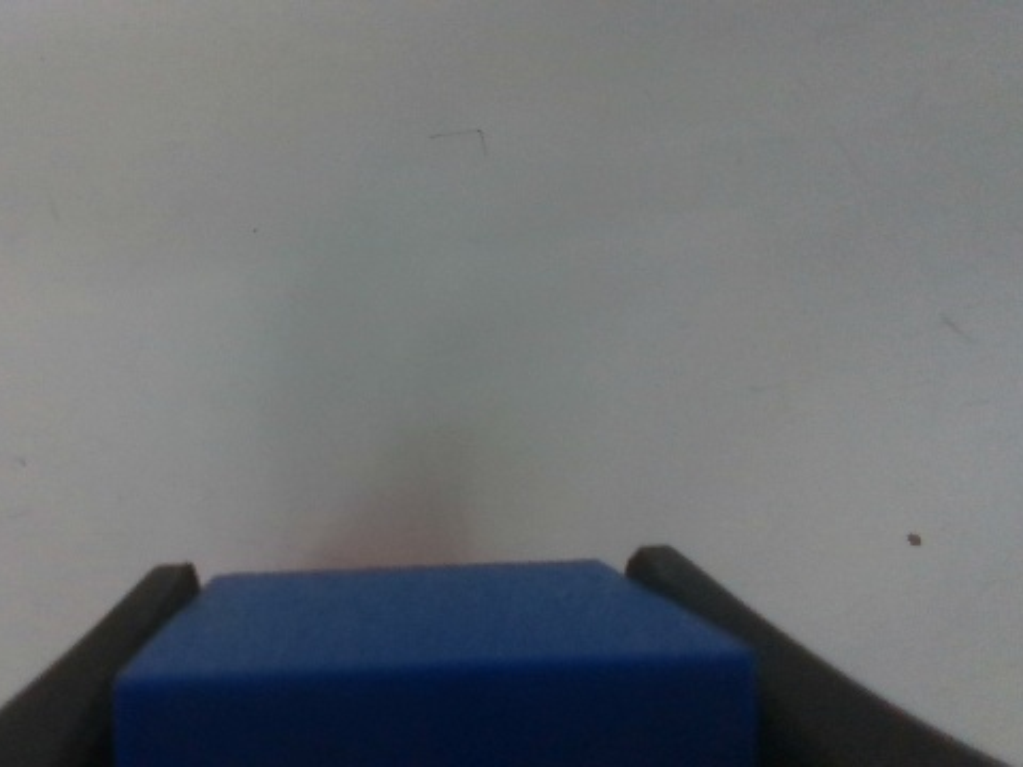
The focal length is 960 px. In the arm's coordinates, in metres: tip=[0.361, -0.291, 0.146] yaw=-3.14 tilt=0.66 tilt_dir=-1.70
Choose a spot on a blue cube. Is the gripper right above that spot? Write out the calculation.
Blue cube: pixel (435, 661)
Going straight down, the gripper lands at: (433, 620)
Error right in the picture ≈ -0.003 m
Error up in the picture ≈ -0.005 m
Picture right, in the arm's axes = (cos(yaw), sin(yaw)) = (cos(-3.14), sin(-3.14)) = (-1.000, -0.002)
Picture up, in the arm's axes = (-sin(yaw), cos(yaw)) = (0.002, -1.000)
Move = error right * picture right + error up * picture up = -0.003 * (-1.000, -0.002) + (-0.005) * (0.002, -1.000) = (0.003, 0.005) m
Goal = tip + move = (0.361, -0.291) + (0.003, 0.005) = (0.364, -0.286) m
Length of the move = sqrt(0.003^2 + 0.005^2) = 0.006 m
Lined up (within 0.02 m)? 0.006 < 0.02, so yes
